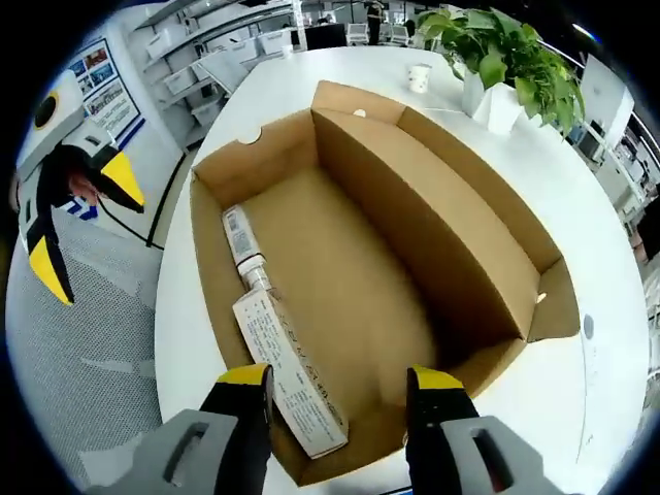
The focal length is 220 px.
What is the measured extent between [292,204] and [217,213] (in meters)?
0.091

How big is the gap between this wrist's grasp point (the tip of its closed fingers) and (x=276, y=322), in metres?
0.054

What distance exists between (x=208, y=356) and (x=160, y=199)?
195.8cm

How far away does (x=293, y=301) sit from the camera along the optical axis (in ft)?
0.654

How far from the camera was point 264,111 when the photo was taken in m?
0.391

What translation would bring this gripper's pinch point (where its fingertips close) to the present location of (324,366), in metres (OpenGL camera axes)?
(-0.024, -0.031, -0.045)

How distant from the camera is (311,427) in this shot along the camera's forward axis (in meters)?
0.103

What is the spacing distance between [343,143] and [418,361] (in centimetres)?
21.2

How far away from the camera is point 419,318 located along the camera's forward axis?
184 millimetres

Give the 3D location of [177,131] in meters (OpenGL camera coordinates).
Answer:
(-1.611, 1.349, -1.421)

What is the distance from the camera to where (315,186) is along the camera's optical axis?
0.852ft

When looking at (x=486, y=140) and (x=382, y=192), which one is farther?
(x=486, y=140)

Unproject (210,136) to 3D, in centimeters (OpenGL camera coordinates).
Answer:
(-29.6, 29.9, -37.5)

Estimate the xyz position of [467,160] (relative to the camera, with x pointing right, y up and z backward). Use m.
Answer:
(0.162, 0.133, -0.216)

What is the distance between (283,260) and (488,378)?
0.202 meters

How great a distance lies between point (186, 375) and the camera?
6.86 inches

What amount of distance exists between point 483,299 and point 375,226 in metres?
0.136

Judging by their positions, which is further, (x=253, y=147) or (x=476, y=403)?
(x=253, y=147)

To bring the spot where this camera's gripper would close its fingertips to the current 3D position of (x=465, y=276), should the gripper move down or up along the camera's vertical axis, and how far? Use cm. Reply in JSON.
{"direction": "up", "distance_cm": 4.8}

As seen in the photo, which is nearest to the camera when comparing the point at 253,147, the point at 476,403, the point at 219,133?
the point at 476,403

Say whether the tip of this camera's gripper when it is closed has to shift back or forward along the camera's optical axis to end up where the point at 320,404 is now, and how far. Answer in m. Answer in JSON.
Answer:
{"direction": "back", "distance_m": 0.019}

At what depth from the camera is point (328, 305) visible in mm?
196

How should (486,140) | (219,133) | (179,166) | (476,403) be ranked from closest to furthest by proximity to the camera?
(476,403), (486,140), (219,133), (179,166)

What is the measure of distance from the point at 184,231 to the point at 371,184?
0.870 ft

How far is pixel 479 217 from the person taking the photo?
0.166 meters

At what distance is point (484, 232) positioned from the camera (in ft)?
0.483

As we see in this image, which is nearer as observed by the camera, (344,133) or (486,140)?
(344,133)
